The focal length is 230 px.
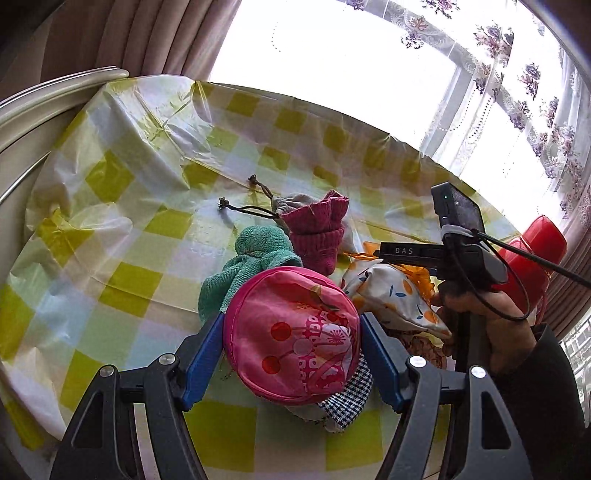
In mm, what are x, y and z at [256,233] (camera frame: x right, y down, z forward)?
(-30, -18, 196)

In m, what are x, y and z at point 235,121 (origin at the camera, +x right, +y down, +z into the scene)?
(-0.116, -0.278, 0.408)

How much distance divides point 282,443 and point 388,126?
0.73 meters

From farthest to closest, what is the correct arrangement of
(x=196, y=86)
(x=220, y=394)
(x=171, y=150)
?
(x=196, y=86)
(x=171, y=150)
(x=220, y=394)

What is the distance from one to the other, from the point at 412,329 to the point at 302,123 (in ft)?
1.47

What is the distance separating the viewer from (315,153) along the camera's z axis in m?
0.46

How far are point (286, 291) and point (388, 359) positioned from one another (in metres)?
0.06

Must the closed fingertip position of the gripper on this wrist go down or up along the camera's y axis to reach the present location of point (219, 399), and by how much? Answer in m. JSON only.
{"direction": "down", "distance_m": 0.077}

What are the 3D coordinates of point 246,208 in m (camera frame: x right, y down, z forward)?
(-0.067, -0.067, 0.327)

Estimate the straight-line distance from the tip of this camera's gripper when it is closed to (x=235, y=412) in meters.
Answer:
0.10

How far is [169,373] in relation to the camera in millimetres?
64

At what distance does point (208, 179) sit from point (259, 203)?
9.3 centimetres

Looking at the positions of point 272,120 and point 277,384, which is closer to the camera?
point 277,384

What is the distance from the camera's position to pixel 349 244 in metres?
0.30

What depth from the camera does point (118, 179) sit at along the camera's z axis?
21.3 cm

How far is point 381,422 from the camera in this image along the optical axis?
0.16 metres

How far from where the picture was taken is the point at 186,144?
32.1cm

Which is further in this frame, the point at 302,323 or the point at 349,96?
the point at 349,96

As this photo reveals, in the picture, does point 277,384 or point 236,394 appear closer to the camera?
point 277,384

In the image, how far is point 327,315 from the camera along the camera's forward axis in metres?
0.10

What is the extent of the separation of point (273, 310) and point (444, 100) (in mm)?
796

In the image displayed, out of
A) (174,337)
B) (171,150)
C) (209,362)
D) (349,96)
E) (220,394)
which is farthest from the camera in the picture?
(349,96)

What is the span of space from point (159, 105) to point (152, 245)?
23.4 centimetres

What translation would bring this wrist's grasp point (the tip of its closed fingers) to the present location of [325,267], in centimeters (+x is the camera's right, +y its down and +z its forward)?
(4.0, -1.9, 12.8)

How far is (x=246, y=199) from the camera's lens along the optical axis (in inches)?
13.71

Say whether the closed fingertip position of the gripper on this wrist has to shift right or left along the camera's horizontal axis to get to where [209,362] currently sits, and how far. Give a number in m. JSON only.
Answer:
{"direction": "left", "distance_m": 0.034}

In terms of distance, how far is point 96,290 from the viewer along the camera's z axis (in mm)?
163
